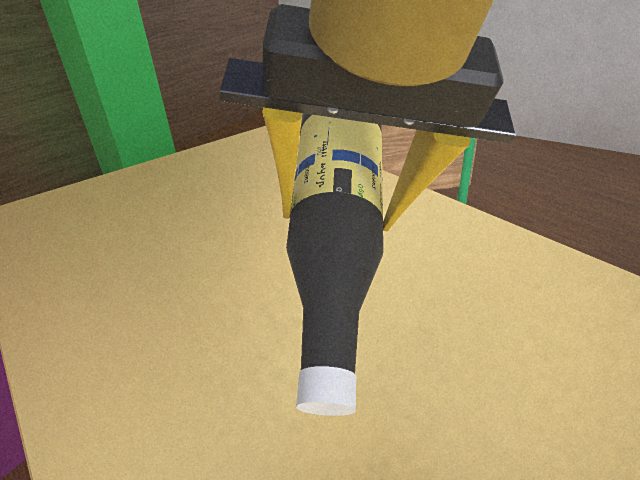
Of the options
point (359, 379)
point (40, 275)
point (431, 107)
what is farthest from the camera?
point (40, 275)

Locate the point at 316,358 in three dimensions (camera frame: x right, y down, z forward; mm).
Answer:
(-2, 60, 220)

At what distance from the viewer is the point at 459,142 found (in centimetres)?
19.7

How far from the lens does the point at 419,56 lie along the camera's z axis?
0.14 meters

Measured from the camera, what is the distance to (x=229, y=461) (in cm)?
36.3

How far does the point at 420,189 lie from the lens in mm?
231

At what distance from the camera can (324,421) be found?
0.39m

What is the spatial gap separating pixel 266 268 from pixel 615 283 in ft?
1.40

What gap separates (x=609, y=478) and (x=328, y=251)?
29.6 cm

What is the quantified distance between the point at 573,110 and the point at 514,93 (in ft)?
1.21

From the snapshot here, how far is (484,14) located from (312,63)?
62mm

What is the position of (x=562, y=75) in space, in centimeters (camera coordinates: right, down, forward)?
(147.4, -100.0, 264.7)

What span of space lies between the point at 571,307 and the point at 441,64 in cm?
43.7

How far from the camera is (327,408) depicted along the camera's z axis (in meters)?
0.22

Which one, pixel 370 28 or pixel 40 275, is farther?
pixel 40 275

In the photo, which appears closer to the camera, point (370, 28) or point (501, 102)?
point (370, 28)

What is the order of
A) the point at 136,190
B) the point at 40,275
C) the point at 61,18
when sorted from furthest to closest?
the point at 61,18, the point at 136,190, the point at 40,275

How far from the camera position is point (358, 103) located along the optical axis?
182mm

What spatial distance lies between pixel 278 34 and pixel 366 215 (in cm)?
11.8

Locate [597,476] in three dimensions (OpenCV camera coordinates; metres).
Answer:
(0.214, 0.183, 0.336)

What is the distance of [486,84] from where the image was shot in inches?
6.73

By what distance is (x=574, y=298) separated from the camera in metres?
0.50
